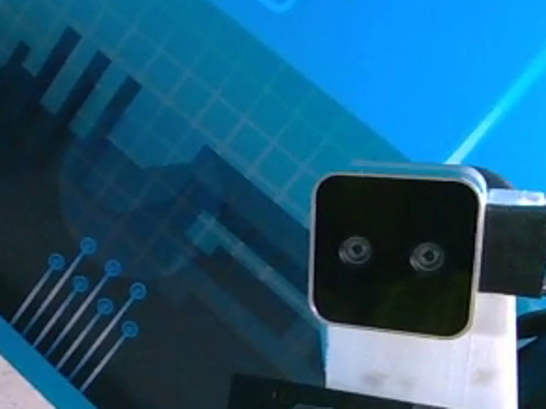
(1) Could you estimate how far pixel (x=19, y=187) is from the camera? Report lengths in meters. No need to be exact. Digits only.
Solution: 0.78
(2) how far is it pixel (x=159, y=284) to pixel (x=81, y=297)
Report lengths in meters. No need to be exact. Digits only.
Solution: 0.09
(3) distance from camera to pixel (x=174, y=365)? Report lengths in meters. No need to be exact. Digits only.
Solution: 0.75
